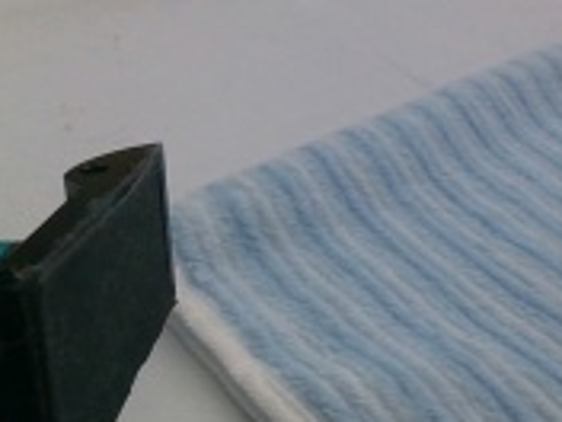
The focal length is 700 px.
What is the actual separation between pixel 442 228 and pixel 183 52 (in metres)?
0.13

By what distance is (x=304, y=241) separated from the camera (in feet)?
0.73

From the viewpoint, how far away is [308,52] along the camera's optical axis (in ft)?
1.01

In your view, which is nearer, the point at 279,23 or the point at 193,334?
the point at 193,334

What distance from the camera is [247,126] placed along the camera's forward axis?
261 millimetres

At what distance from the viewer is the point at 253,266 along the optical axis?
0.689ft

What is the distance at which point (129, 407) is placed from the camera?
0.17 metres

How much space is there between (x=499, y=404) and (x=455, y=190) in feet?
0.29

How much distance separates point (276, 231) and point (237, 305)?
0.101ft

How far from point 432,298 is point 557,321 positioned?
0.04 meters

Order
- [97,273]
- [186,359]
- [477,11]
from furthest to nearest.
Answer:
[477,11]
[186,359]
[97,273]

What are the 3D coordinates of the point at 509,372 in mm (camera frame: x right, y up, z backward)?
(65, -46, -196)

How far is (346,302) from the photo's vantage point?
0.677 feet

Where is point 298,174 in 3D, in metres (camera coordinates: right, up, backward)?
(0.006, 0.012, -0.234)

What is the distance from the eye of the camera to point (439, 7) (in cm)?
37.4

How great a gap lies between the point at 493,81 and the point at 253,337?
6.55 inches

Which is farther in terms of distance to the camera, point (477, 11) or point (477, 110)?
point (477, 11)

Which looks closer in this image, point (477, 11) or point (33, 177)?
point (33, 177)

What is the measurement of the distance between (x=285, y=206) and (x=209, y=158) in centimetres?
3.6

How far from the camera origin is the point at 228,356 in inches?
7.31

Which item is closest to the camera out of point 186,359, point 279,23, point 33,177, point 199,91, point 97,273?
point 97,273

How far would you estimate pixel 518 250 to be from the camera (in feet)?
0.77

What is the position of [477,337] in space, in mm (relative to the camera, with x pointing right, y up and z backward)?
(58, -37, -204)
